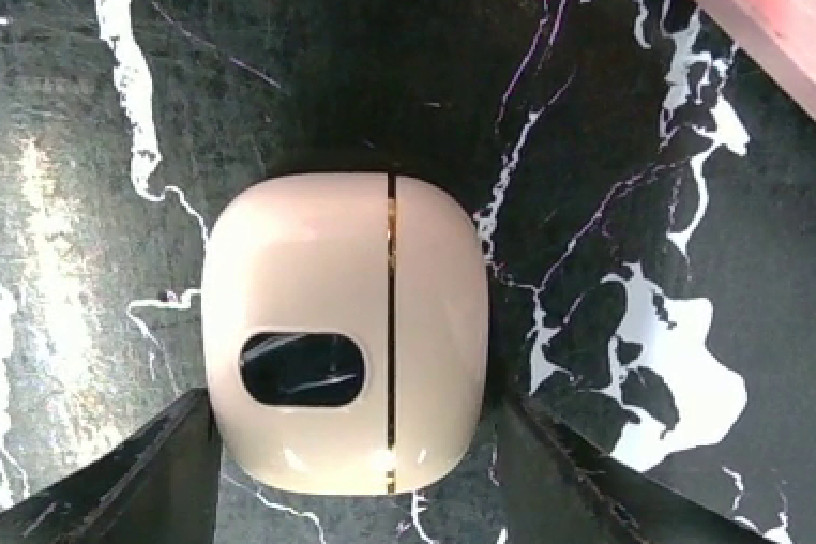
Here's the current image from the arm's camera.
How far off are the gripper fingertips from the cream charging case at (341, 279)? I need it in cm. 3.5 centimetres
